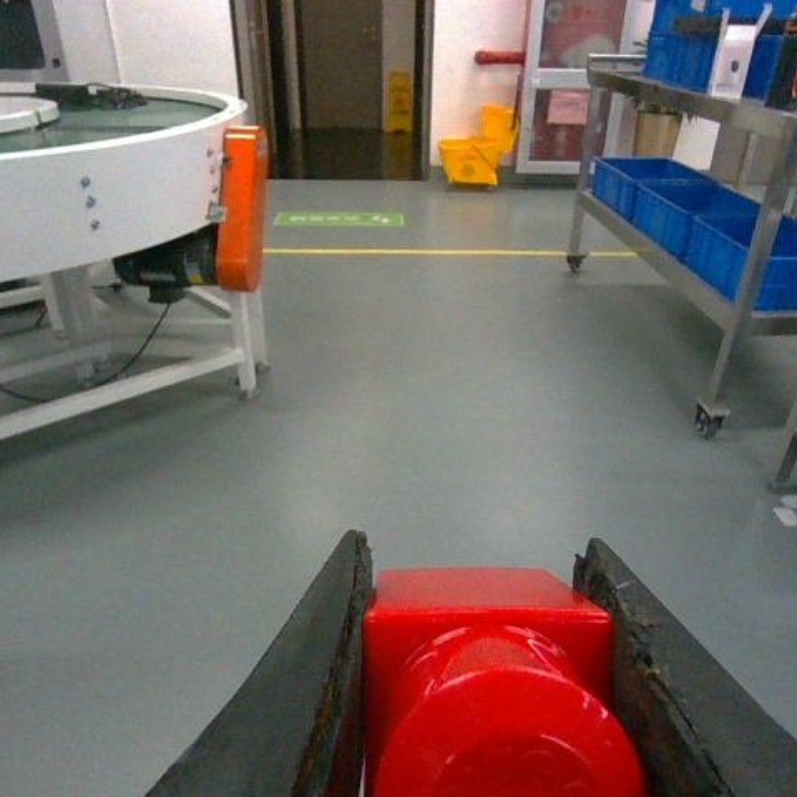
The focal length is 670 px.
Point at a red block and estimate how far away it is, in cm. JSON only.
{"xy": [487, 664], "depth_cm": 7.0}
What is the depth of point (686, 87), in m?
2.368
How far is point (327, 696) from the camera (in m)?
0.070
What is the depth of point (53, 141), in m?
1.677
